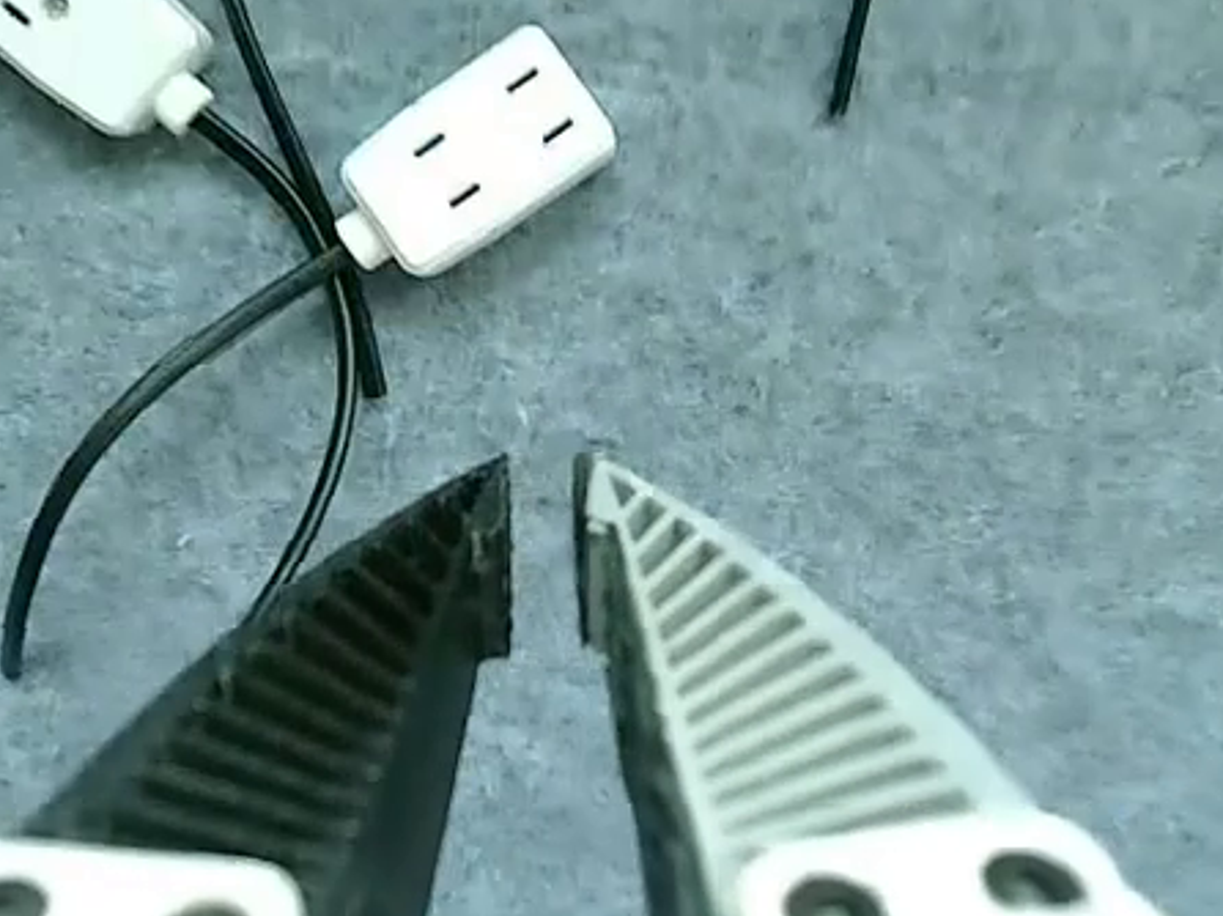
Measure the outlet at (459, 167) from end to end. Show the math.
True span ≈ 5.7 cm
Edges: (350, 243), (582, 83)
Span in the image = √((582 − 350)² + (243 − 83)²) = 282 px
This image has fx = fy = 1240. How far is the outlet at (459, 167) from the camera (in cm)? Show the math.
Depth = focal length × true span / span in the image = 1240 × 5.7 / 282 = 25.1 cm
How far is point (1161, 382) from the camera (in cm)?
25.6
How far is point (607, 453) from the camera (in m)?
0.263
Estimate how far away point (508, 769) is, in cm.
26.6
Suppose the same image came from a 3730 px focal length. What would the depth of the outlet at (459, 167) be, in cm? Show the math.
Depth = focal length × true span / span in the image = 3730 × 5.7 / 282 = 75.4 cm
